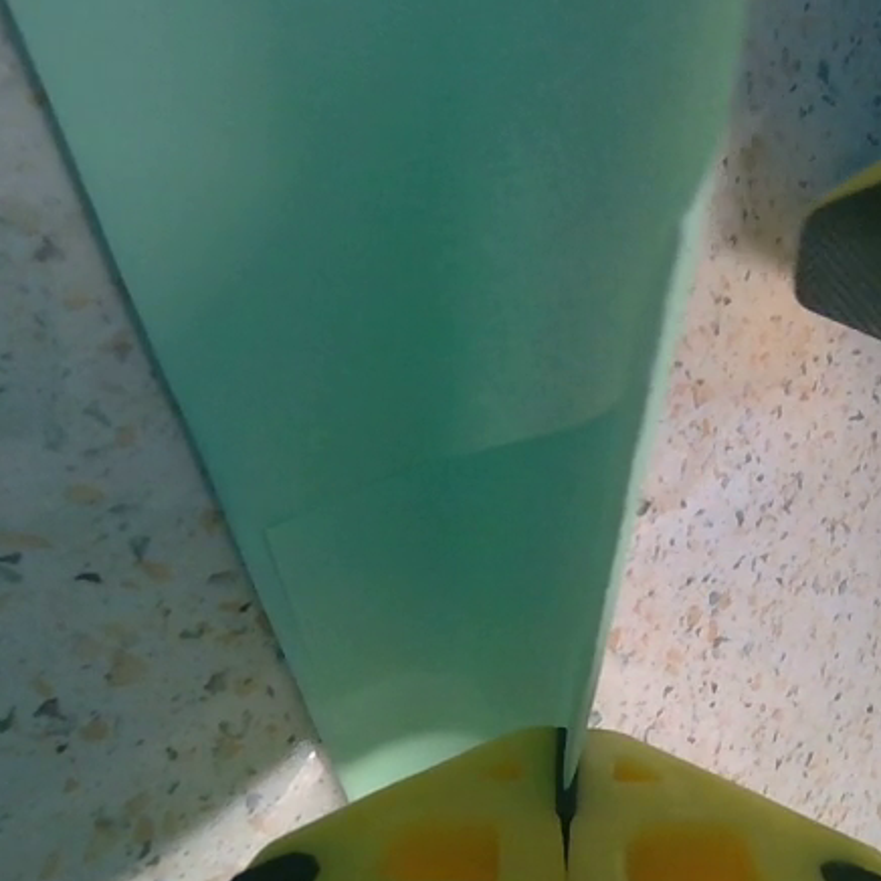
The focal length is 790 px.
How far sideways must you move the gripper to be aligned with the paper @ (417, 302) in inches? left 0.8 inches
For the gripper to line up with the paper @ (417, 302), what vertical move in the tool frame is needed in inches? up 1.9 inches
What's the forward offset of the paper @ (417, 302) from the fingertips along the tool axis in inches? around 1.2 inches
